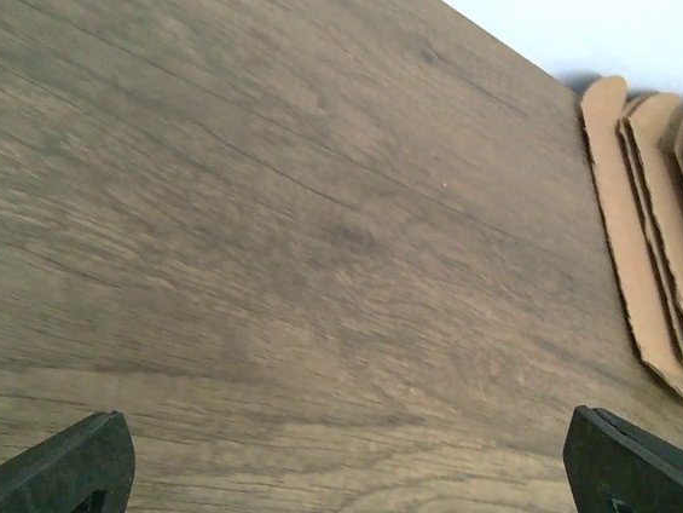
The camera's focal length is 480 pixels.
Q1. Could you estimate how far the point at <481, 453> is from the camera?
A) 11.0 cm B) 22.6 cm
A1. B

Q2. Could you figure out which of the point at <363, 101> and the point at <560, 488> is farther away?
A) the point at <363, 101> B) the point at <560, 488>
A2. A

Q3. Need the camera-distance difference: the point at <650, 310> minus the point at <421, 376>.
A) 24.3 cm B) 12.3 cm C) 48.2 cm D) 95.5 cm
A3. B

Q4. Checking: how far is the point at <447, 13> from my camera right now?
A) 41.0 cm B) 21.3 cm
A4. A

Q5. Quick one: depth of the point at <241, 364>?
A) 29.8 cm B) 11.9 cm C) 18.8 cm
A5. C

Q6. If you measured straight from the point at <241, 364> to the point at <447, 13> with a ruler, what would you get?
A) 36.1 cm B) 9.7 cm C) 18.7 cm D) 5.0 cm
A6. A

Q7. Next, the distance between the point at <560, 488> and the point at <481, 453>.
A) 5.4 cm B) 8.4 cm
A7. A

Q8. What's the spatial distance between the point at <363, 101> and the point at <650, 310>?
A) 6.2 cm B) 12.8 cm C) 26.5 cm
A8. C

